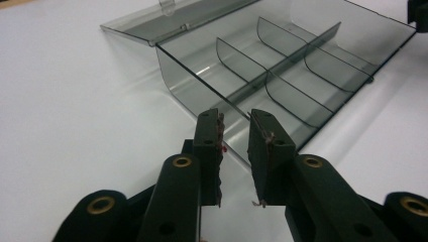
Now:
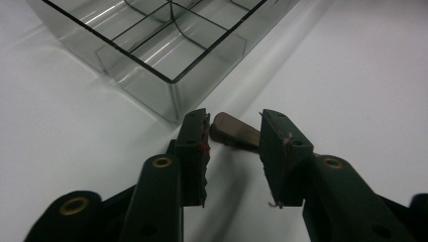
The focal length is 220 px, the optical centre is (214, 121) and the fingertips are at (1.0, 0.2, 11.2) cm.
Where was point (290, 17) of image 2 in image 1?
[364, 91]
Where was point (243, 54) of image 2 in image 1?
[327, 121]
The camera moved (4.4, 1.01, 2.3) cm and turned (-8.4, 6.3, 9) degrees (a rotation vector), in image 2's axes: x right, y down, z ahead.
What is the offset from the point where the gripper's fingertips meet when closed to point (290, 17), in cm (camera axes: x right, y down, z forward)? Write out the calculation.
In image 1: (364, 91)
Lens distortion: small
With the camera's turn undone = (364, 91) rotated by (8.4, -6.3, -9) degrees = (327, 39)
Disparity in x = 327 - 290 = 37 px
Pixels from centre = 327 - 214 = 113 px
Depth = (focal length × move right - pixels from centre × move ahead) / disparity = (220 × 4.4 - 113 × 2.3) / 37 = (968 - 259.9) / 37 = 708.1 / 37 = 19.1 cm
Right of the camera = (x - centre x) × depth / focal length = (290 - 214) × 19.1 / 220 = 6.6 cm
Down from the camera = (y - centre y) × depth / focal length = (17 - 121) × 19.1 / 220 = -9.0 cm
Offset = (right, down, depth) - fingertips = (6.6, -9.0, 19.1) - (1.0, 0.2, 11.2) = (5.6, -9.2, 7.9) cm
Would the fingertips close on that exact spot? no
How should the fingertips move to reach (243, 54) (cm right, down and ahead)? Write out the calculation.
In image 1: (327, 121)
Lens distortion: small
With the camera's turn undone = (327, 121) rotated by (8.4, -6.3, -9) degrees = (296, 74)
Disparity in x = 296 - 243 = 53 px
Pixels from centre = 296 - 214 = 82 px
Depth = (focal length × move right - pixels from centre × move ahead) / disparity = (220 × 4.4 - 82 × 2.3) / 53 = (968 - 188.6) / 53 = 779.4 / 53 = 14.7 cm
Right of the camera = (x - centre x) × depth / focal length = (243 - 214) × 14.7 / 220 = 1.9 cm
Down from the camera = (y - centre y) × depth / focal length = (54 - 121) × 14.7 / 220 = -4.5 cm
Offset = (right, down, depth) - fingertips = (1.9, -4.5, 14.7) - (1.0, 0.2, 11.2) = (0.9, -4.7, 3.5) cm
Would the fingertips close on that exact spot? no
